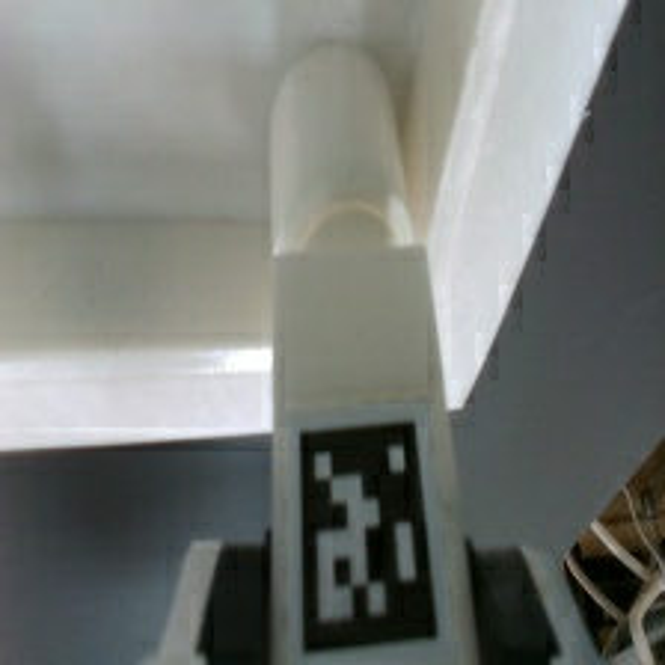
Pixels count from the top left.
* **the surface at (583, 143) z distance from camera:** 14.1cm
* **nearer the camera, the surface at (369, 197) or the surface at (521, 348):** the surface at (369, 197)
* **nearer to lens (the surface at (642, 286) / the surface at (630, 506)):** the surface at (642, 286)
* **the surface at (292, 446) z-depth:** 6.9cm
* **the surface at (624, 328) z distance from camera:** 19.4cm
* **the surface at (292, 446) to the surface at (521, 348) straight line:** 14.9cm
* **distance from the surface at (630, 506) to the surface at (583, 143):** 248.6cm
